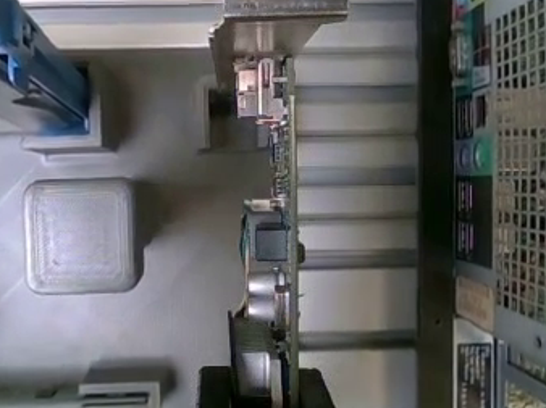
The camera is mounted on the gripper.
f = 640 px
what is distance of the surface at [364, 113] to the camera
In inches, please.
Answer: 12.2in.
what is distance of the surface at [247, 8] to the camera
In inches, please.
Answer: 5.4in.
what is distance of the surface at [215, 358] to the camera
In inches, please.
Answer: 11.9in.
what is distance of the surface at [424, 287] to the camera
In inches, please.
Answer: 11.6in.
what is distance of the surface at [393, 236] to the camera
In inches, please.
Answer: 12.4in.
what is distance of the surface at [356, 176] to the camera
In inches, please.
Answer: 12.3in.
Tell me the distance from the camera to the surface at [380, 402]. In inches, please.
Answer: 12.4in.
